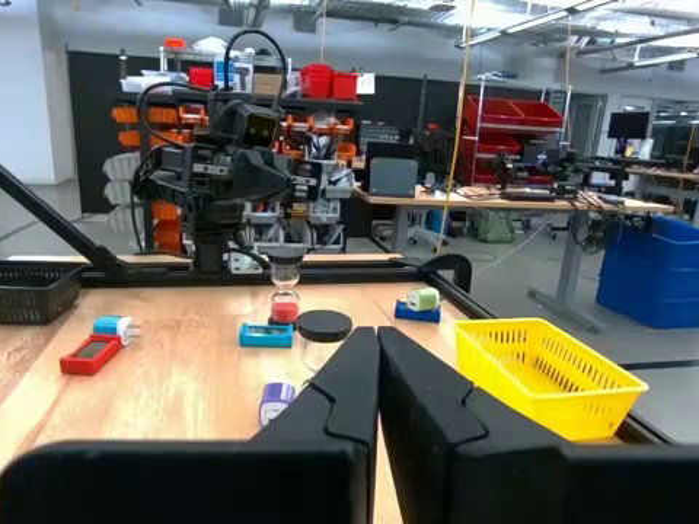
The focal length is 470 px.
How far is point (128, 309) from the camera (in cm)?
64.7
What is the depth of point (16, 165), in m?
4.377
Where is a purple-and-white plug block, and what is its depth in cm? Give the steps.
Pixel: (278, 393)
Edge pixels: (259, 412), (288, 383)
Span in the image = sqrt((288 - 259)**2 + (412 - 383)**2) = 41 px
Real span ~ 3.6 cm
Depth = focal length * real span / span in the image = 470 * 3.6 / 41 = 41.3 cm
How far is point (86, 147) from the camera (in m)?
3.926
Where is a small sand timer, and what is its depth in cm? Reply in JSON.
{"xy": [286, 256], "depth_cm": 59.3}
